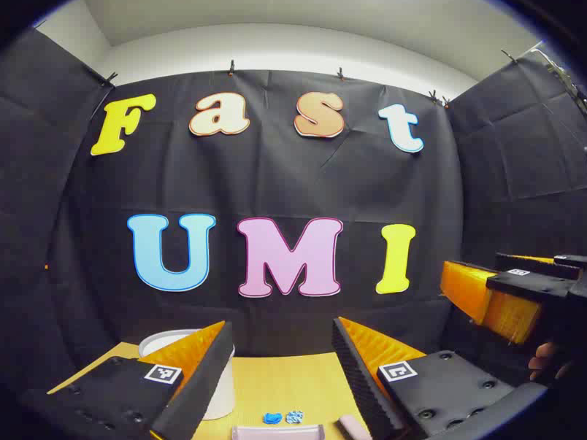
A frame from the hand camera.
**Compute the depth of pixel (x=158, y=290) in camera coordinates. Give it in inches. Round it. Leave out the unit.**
26

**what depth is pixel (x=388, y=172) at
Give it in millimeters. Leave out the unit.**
771

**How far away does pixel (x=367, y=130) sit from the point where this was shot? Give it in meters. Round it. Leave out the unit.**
0.77

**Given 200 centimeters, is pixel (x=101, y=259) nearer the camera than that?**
yes

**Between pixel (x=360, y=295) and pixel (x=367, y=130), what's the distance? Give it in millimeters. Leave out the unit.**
658

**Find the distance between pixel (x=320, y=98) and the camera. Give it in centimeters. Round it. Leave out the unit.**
75

